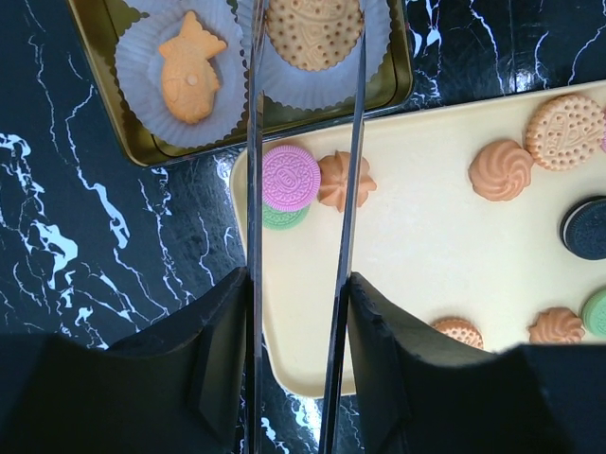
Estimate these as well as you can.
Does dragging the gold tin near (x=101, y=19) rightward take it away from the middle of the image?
No.
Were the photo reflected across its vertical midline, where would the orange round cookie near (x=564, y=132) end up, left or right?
Left.
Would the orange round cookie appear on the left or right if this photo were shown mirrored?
Left.
